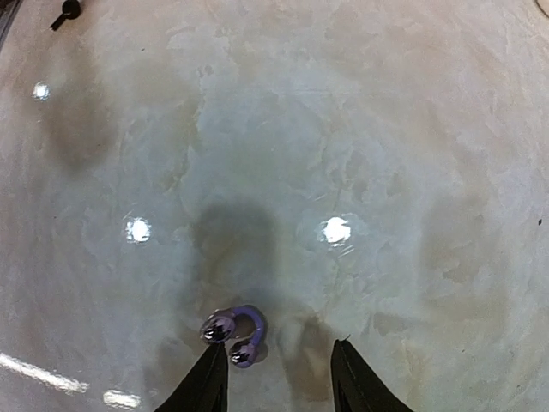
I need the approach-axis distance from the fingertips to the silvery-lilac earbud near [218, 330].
2.2 cm

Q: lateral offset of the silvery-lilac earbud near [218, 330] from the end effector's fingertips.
2.6 cm left

